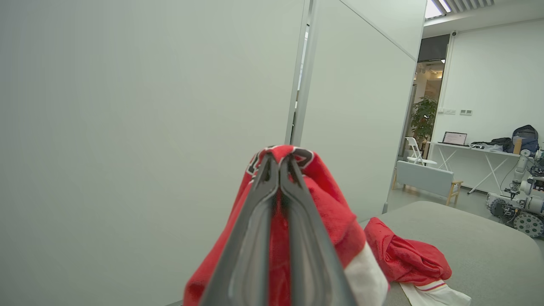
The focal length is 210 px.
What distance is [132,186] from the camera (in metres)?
0.518

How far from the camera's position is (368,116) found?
111.6 cm

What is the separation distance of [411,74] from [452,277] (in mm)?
1210

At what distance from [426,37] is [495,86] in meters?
1.312

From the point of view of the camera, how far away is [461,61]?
10.614ft

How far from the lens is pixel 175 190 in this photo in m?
0.585

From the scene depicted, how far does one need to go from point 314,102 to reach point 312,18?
1.020ft

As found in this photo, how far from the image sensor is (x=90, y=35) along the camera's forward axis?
41.0 centimetres

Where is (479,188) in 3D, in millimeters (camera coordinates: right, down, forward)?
(3113, 630, 3010)

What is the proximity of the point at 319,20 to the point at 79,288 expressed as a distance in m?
1.111

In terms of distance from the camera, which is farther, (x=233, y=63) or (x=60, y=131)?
(x=233, y=63)

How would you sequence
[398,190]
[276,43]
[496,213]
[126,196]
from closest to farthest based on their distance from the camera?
[126,196], [276,43], [496,213], [398,190]

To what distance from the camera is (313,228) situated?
0.208 feet

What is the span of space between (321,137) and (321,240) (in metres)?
0.893

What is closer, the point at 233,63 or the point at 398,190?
the point at 233,63

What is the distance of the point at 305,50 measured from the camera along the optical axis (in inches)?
30.89

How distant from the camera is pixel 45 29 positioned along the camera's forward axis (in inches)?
14.42

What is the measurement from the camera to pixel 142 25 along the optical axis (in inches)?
18.11

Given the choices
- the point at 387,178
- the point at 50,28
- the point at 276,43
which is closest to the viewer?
the point at 50,28

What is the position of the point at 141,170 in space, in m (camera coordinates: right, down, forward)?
(-0.335, 0.061, 0.523)

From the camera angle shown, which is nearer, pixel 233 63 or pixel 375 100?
pixel 233 63

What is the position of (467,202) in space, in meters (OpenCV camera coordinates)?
(2.565, 0.735, 2.643)

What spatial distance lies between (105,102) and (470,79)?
14.793 feet
